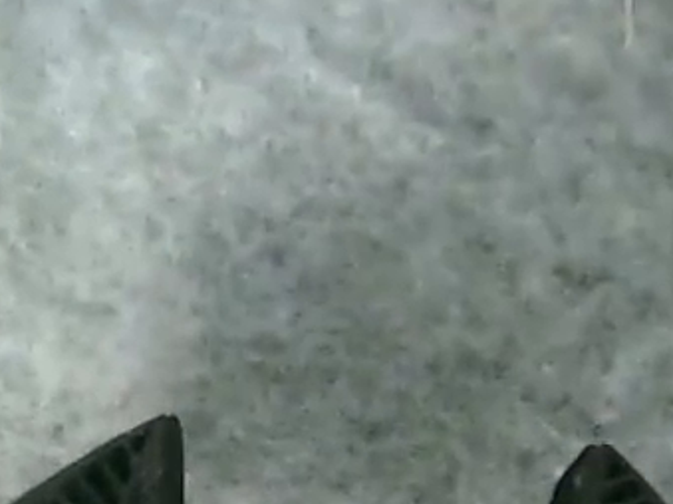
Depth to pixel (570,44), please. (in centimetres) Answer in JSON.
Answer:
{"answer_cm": 13}
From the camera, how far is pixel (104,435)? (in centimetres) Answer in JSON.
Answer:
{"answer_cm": 13}
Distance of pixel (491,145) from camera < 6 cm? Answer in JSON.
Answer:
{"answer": false}
